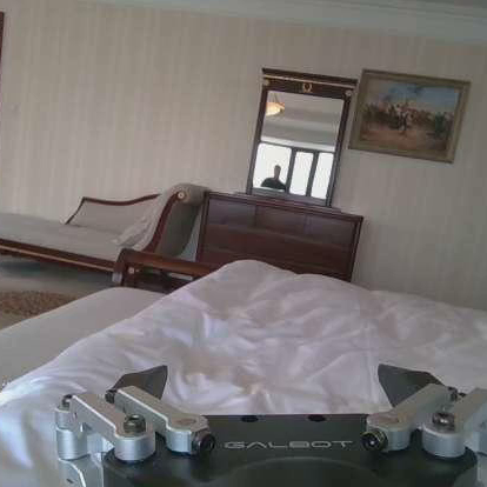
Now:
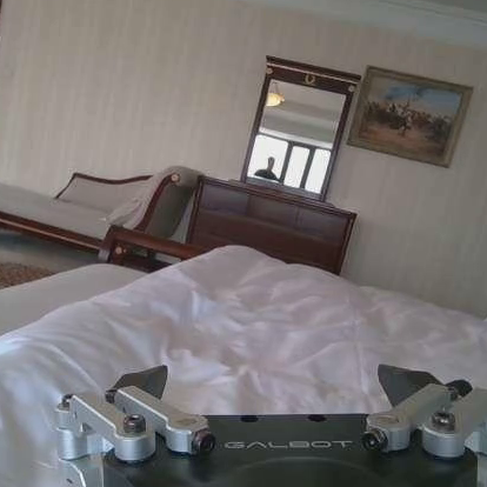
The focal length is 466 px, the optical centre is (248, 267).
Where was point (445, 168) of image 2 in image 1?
[448, 164]
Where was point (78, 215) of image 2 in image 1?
[89, 239]
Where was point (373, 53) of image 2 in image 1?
[368, 56]
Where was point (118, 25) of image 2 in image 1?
[115, 50]
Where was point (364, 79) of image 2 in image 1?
[360, 82]
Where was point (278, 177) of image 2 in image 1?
[284, 184]
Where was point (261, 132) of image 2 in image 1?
[264, 141]
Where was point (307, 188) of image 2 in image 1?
[313, 194]
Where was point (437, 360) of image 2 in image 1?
[446, 363]
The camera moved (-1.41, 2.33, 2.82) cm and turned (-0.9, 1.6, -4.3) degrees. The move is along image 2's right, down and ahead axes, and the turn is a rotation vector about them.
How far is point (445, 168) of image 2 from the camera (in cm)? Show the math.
Same point in image 1: (448, 164)
Lens distortion: small
With the camera's turn undone = (448, 164) rotated by (0.9, -1.6, 4.3) degrees = (441, 172)
Parallax in x = 441 - 445 = -4 px, too small to triangulate
Depth by eye ~ 344.4 cm
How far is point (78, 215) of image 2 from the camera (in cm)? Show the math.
Same point in image 1: (89, 239)
Lens distortion: small
With the camera's turn undone = (89, 239) rotated by (0.9, -1.6, 4.3) degrees = (77, 219)
Parallax in y = 219 - 215 = 4 px, too small to triangulate
Depth by eye ~ 324.1 cm
